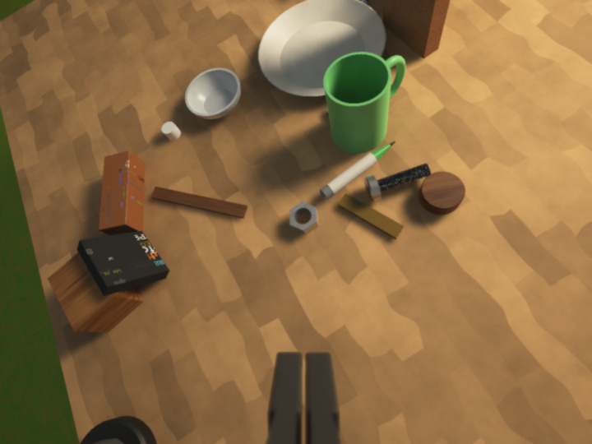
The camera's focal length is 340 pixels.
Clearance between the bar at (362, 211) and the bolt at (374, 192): 0.3 in
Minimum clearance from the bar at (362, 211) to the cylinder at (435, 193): 1.3 in
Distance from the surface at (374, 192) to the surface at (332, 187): 2.0 in
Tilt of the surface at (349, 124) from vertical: 0 degrees
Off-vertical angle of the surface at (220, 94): 90 degrees
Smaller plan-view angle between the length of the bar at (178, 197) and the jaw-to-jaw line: 15 degrees
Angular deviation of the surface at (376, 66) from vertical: 0 degrees
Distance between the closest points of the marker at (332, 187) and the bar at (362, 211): 0.3 in
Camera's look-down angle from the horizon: 67 degrees
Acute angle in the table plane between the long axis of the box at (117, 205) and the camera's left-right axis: 82 degrees
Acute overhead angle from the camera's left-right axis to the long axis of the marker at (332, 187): 35 degrees
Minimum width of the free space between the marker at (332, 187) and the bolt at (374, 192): 0.4 in
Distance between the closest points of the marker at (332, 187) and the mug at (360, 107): 0.3 in
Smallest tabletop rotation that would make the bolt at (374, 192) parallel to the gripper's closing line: 16 degrees
